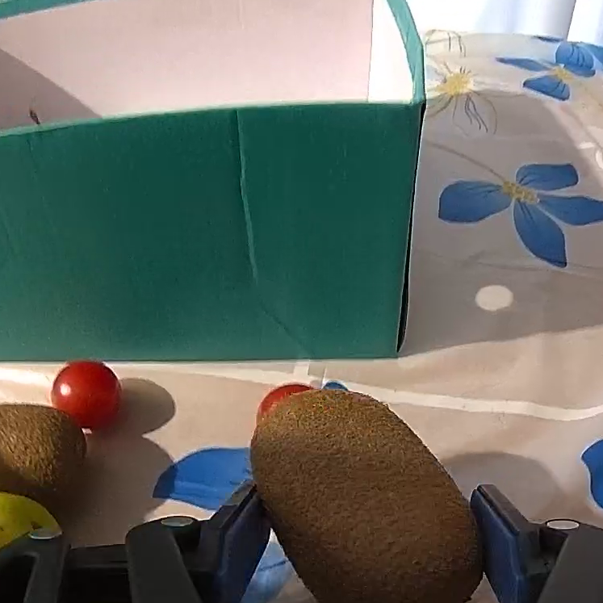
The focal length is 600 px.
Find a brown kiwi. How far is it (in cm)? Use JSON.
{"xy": [366, 515], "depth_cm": 11.3}
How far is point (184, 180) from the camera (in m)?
0.170
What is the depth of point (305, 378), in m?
0.230
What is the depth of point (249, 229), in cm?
18.5
